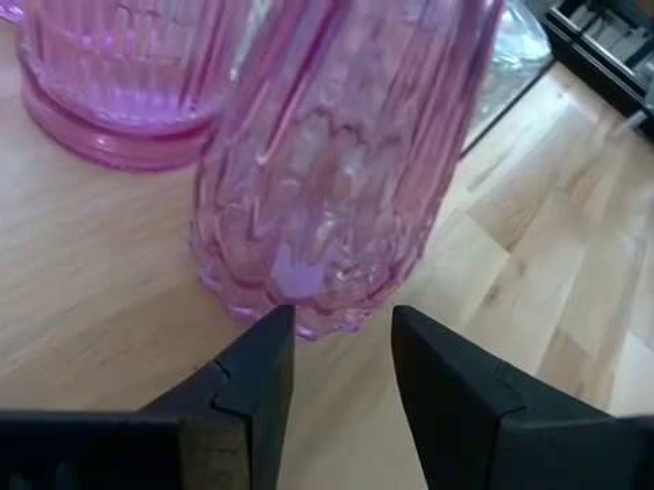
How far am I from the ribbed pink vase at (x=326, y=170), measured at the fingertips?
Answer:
Approx. 3.9 cm.
